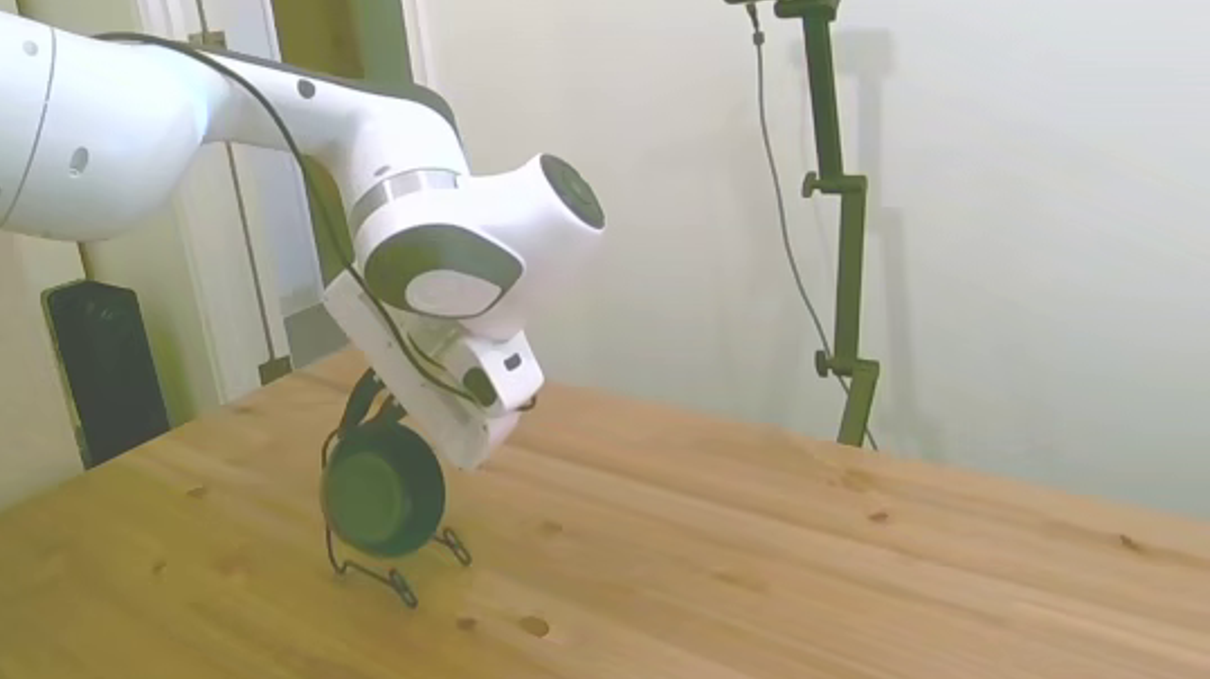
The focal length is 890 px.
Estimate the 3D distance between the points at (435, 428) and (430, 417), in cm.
1.0
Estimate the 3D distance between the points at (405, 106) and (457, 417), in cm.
25.5
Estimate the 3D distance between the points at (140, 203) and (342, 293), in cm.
30.8
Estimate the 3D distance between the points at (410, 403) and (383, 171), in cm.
23.3
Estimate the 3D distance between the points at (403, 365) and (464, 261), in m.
0.193
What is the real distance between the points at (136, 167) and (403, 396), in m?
0.358
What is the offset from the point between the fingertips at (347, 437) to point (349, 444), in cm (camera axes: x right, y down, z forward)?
0.5, 0.3, -1.5
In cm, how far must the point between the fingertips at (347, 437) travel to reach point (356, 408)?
4.6
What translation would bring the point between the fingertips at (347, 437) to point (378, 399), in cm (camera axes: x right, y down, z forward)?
3.4, -4.2, -3.8
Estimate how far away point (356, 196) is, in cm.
60.9
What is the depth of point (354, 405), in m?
0.793
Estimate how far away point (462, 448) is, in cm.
72.6
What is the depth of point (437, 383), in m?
0.729
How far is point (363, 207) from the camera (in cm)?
59.8
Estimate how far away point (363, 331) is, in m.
0.758
